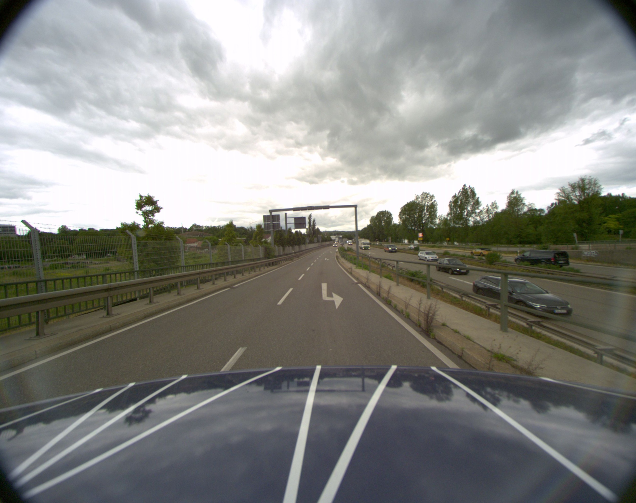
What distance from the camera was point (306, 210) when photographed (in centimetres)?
2931

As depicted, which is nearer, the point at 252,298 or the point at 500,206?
the point at 252,298

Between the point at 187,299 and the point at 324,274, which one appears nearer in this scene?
the point at 187,299

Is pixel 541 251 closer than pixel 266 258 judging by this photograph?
No

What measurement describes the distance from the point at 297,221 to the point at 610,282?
40052mm

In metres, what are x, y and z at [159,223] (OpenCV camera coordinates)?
(-7.45, -1.42, 10.39)

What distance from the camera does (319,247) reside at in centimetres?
7818

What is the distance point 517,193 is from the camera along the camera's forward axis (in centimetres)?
5801

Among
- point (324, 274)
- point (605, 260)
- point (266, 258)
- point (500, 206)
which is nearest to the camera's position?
point (324, 274)

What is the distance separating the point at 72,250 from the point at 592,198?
213 feet

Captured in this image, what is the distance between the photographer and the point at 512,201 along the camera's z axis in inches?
2140

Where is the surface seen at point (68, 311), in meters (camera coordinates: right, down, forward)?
(-5.07, 1.15, 4.52)

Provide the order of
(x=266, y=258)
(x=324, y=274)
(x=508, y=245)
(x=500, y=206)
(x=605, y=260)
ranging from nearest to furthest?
(x=324, y=274)
(x=266, y=258)
(x=605, y=260)
(x=508, y=245)
(x=500, y=206)

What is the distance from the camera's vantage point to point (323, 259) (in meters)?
35.3

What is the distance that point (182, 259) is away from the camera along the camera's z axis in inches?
390

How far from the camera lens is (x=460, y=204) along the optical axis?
2729 inches

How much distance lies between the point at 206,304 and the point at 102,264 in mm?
3016

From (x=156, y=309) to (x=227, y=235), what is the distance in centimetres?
1178

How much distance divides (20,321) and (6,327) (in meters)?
0.19

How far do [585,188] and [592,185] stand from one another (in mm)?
1226

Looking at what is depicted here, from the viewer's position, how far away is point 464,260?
30.2m

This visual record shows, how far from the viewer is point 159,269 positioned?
389 inches

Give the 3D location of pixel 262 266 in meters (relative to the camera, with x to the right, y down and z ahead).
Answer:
(-5.46, 1.17, 21.50)
